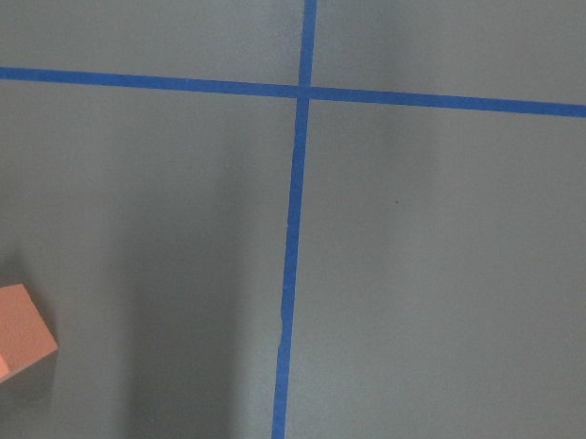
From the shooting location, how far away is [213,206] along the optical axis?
35.3 centimetres

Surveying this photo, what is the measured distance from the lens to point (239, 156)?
0.354 metres

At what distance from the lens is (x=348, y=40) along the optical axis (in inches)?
14.00

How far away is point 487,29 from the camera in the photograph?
14.02 inches

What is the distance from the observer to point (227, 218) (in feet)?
1.156

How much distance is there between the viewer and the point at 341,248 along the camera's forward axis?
353 mm

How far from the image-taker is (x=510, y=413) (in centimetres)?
35.1

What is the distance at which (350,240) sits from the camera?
1.158 feet

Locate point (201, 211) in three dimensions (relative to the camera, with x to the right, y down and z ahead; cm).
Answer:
(-7.4, -0.7, 35.2)

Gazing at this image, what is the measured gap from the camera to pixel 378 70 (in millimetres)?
355

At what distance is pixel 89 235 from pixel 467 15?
1.170 feet

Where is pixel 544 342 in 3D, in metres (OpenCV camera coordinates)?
(0.203, 0.099, 0.352)

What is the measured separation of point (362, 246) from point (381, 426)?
0.144 metres

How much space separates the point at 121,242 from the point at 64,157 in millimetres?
84

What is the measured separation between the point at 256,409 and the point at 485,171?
26.6 centimetres

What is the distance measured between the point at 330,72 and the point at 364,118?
0.047 metres

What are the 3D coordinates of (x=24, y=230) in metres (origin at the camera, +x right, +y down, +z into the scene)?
(-0.218, 0.009, 0.351)

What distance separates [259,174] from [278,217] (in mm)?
39
